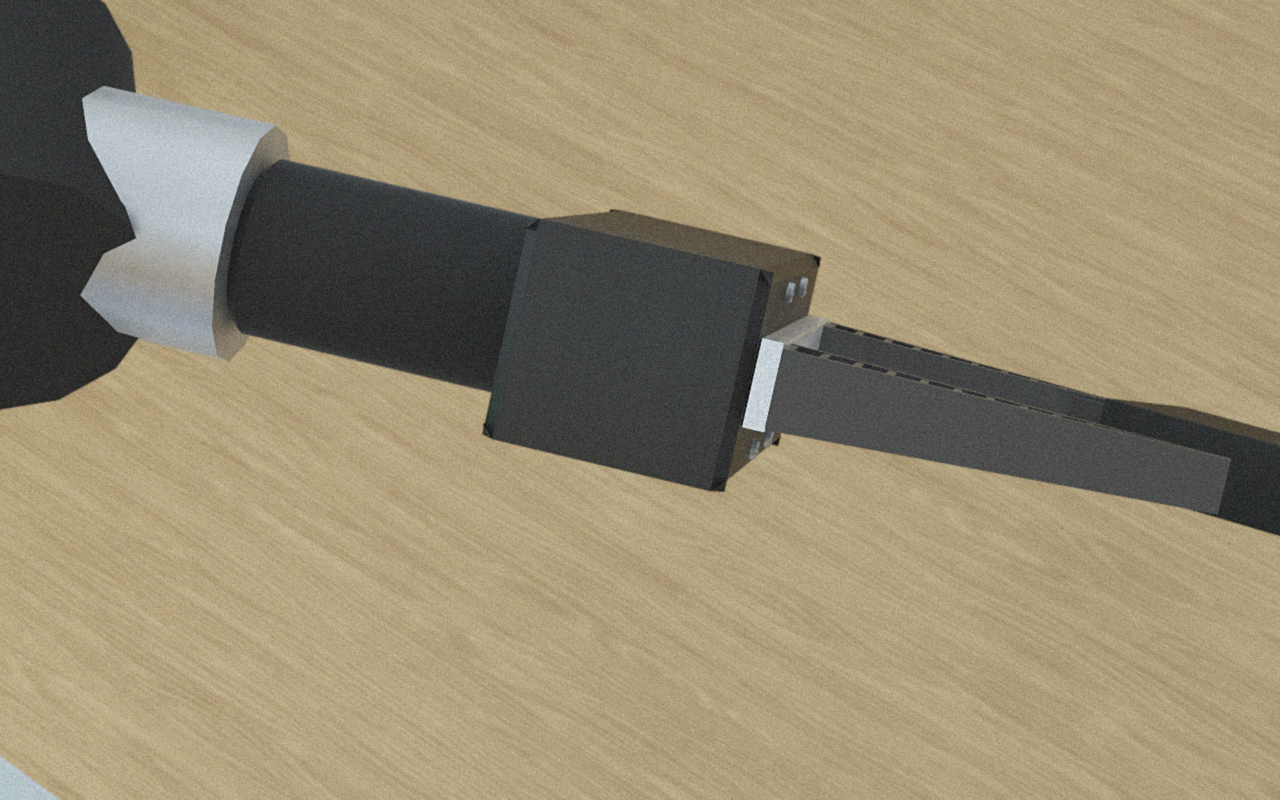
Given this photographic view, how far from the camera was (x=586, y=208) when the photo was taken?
2488 millimetres

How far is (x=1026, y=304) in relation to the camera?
7.853 ft

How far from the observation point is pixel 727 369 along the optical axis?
0.76 m

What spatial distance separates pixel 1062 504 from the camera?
225.8cm

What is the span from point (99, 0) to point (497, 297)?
0.14 metres

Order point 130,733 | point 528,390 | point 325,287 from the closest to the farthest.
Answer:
point 528,390, point 325,287, point 130,733

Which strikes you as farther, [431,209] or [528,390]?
[431,209]

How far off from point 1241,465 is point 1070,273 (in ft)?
5.35

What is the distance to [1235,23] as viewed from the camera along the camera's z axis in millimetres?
2598

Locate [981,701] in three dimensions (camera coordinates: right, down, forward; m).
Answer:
(0.217, 0.192, 2.144)

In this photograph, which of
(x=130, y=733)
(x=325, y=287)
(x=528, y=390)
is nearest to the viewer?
(x=528, y=390)

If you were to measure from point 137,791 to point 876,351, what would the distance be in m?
1.35

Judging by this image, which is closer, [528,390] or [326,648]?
[528,390]

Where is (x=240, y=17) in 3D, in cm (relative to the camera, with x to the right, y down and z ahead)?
(-31.6, -30.3, 266.5)

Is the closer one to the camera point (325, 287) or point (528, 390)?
point (528, 390)

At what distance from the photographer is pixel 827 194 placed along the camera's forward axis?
8.153 ft

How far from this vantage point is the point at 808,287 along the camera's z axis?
2.833 ft

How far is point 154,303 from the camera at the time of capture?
81.9cm

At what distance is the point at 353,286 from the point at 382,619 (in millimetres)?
1418

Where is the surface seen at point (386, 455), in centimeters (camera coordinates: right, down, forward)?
(-17.5, 3.8, 232.2)

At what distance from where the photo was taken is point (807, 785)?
2.10 m

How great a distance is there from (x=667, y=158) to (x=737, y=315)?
1771 mm

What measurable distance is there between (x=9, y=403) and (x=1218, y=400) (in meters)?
1.58
